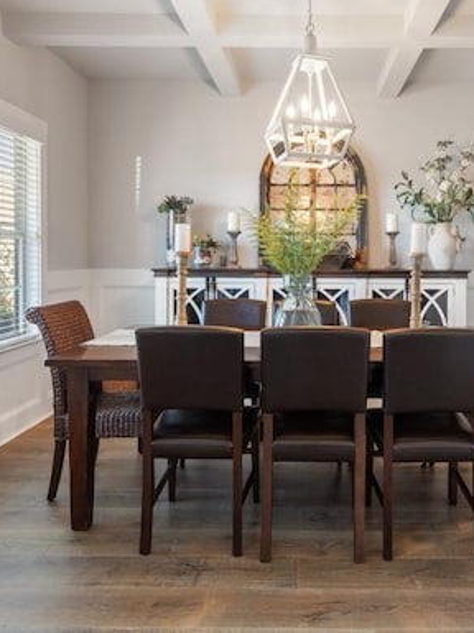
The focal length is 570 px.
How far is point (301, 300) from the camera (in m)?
2.70
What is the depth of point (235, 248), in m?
4.74
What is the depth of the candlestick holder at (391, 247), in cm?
469.3
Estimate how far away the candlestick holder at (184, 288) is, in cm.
276.4
